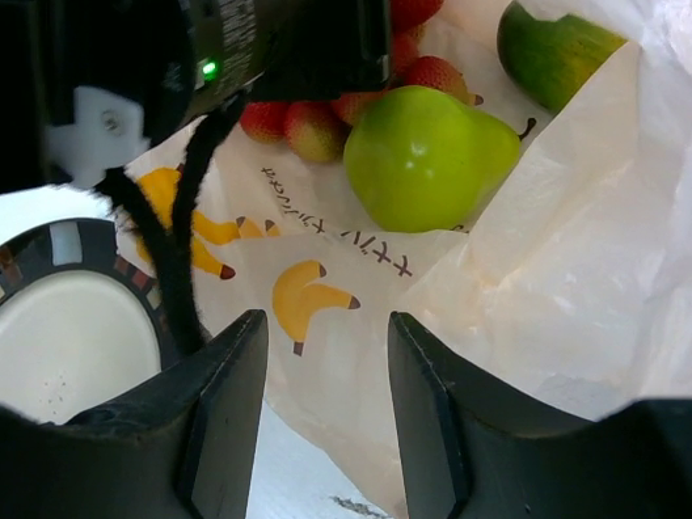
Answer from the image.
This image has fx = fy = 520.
> Would you say the point at column 97, row 105 is behind the green mango-like fruit @ column 553, row 49, depth-wise, from the camera's view? Write 1 for yes and 0 for no.
0
> The yellow-green pear @ column 429, row 153 is how far from the camera (inches)?
I'd estimate 9.4 inches.
> Report the depth value at the point at column 163, row 240. [inches]
It's roughly 5.1 inches from the lens.
> How far back from the lens is the point at column 464, row 479 (inches)?
Depth: 2.7 inches.
> Camera-to-point at column 185, row 51 range (inches)?
The point at column 185, row 51 sits about 4.1 inches away.
